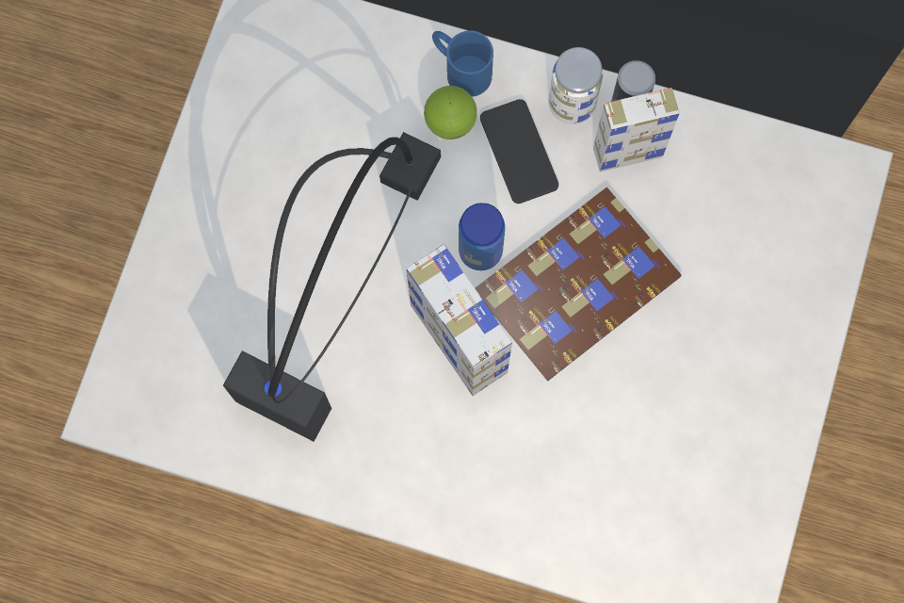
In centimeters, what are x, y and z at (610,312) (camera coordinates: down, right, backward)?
(1.6, 22.8, -226.4)

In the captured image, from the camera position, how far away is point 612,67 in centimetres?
303.3

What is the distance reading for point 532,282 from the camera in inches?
89.59

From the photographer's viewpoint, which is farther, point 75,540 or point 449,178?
point 75,540

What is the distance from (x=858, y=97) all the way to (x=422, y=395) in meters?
1.085

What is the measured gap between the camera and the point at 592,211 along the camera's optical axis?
230.0 centimetres

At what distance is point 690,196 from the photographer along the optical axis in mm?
2318

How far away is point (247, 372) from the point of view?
6.973ft

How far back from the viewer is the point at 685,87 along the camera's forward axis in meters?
3.017

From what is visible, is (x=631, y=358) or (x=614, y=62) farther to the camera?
(x=614, y=62)

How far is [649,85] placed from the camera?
7.272ft

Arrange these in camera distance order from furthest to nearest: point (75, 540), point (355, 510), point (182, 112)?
point (75, 540), point (182, 112), point (355, 510)

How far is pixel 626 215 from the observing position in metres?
2.299

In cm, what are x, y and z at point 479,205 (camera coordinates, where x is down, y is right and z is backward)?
(-13.1, 3.8, -217.1)

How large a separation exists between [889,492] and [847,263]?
2.448ft

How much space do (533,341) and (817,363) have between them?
408 mm

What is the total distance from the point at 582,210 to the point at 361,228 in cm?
32.4
